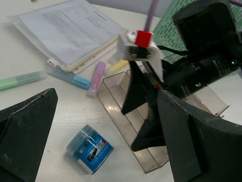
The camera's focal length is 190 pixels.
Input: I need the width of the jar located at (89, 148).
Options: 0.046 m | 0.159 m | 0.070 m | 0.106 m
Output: 0.070 m
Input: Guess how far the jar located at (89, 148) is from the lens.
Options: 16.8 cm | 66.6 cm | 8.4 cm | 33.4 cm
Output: 33.4 cm
